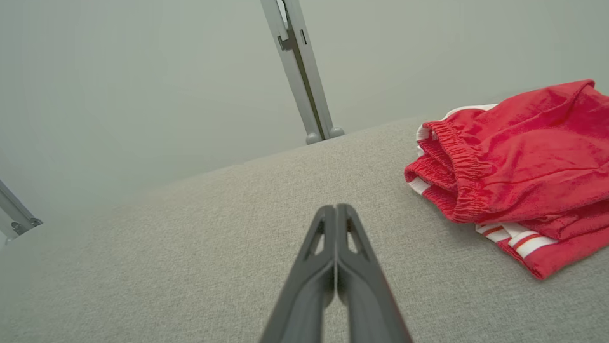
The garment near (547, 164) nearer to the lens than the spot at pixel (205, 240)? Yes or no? Yes.
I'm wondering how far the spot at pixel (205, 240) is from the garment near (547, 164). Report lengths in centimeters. Approx. 33.8cm.
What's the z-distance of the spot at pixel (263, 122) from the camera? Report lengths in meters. Approx. 0.892m.
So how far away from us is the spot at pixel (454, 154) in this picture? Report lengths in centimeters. Approx. 25.1cm.
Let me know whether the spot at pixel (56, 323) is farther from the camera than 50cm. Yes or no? No.
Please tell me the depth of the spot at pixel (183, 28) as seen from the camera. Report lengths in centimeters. Approx. 78.4cm.
